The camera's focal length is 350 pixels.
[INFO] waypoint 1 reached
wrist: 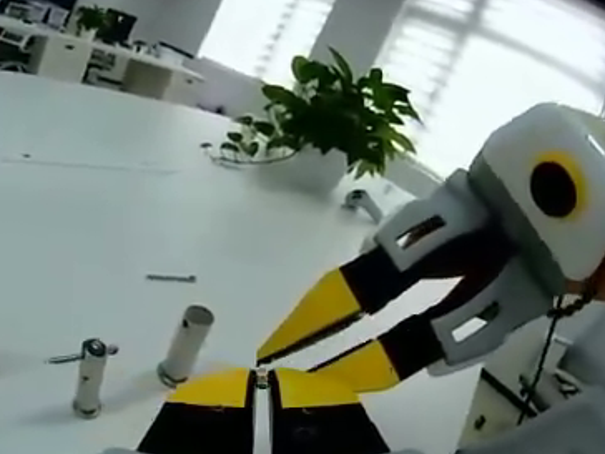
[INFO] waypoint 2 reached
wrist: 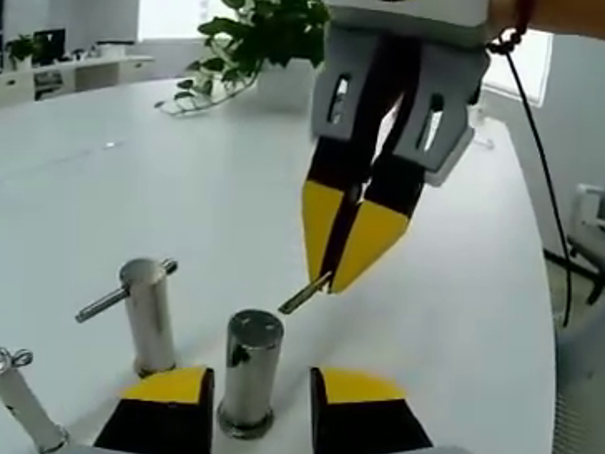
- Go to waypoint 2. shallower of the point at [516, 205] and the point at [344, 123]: point at [344, 123]
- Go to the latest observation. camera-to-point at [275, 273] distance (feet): 0.8
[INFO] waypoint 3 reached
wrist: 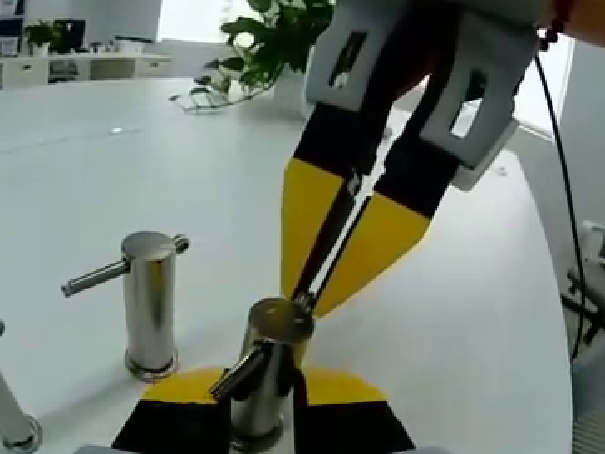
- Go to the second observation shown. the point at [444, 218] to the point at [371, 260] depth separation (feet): 0.8
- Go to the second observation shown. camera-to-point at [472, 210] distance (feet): 1.4
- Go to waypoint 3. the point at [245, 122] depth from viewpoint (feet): 2.1
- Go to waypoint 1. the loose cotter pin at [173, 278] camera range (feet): 1.1
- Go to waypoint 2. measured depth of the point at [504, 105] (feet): 6.3
